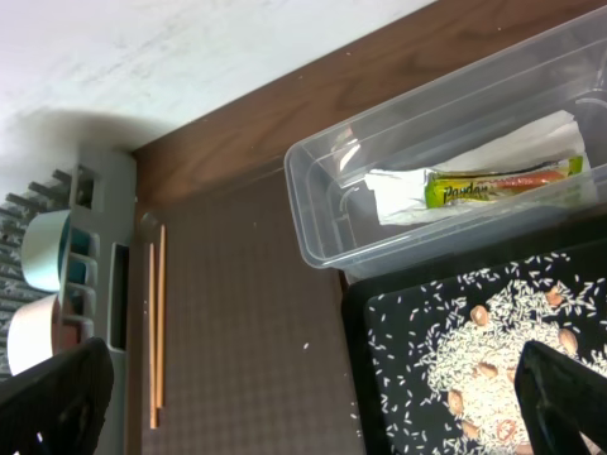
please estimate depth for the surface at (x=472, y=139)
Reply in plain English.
42.1 cm.

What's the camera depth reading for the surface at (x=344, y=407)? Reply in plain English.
39.7 cm, roughly.

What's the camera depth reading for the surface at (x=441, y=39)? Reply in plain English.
About 49.0 cm from the camera.

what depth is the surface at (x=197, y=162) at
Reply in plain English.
Around 60.6 cm.

